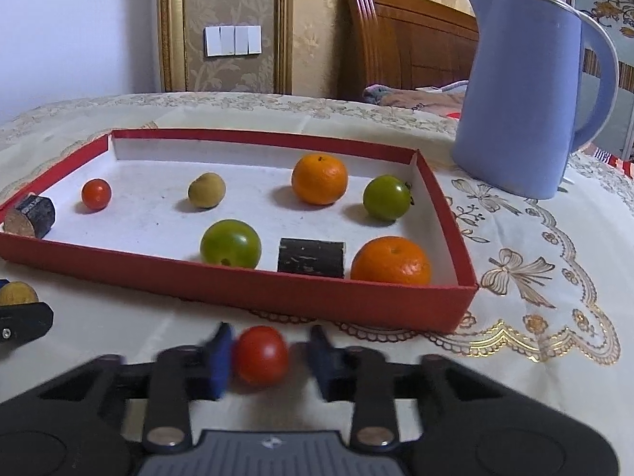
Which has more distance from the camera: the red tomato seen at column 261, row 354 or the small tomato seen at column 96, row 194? small tomato
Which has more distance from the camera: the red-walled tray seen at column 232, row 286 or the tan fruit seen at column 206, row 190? tan fruit
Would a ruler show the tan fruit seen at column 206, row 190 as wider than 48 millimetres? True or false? False.
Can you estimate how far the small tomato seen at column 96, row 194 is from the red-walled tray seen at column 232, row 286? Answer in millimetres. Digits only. 164
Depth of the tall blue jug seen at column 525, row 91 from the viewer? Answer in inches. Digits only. 10.8
